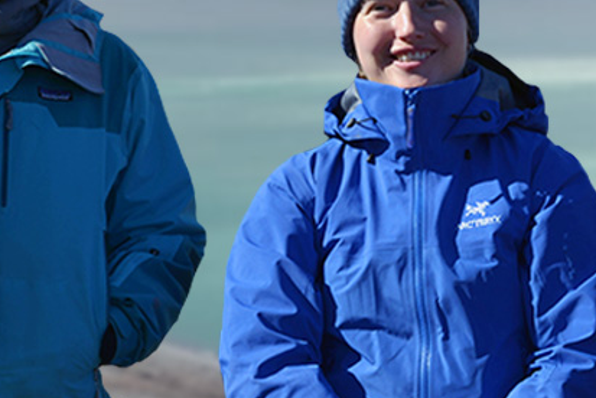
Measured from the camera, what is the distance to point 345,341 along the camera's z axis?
226 cm

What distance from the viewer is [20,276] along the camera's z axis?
7.99 feet

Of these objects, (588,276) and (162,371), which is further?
(162,371)

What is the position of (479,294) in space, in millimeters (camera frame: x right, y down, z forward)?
(309, 163, 2215)

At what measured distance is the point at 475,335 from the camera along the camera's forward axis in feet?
7.23

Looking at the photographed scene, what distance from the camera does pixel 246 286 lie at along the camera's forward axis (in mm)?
2275

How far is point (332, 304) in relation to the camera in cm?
229

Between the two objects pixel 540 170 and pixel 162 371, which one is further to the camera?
pixel 162 371

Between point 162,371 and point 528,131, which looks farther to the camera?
point 162,371

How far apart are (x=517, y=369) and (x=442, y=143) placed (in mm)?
417

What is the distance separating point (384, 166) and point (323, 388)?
1.35 ft

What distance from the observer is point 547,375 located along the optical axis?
7.11 ft

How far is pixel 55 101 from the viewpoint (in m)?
2.51

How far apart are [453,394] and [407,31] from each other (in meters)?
0.64

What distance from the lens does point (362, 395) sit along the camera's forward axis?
224 cm

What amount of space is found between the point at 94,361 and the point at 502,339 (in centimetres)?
77

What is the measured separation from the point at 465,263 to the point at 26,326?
81cm

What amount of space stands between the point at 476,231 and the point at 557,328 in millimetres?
214

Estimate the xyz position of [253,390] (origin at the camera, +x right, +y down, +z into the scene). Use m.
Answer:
(-0.07, 0.32, 2.22)

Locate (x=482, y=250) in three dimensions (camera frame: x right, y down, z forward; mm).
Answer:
(317, 88, 2233)

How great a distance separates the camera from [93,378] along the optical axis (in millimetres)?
2497
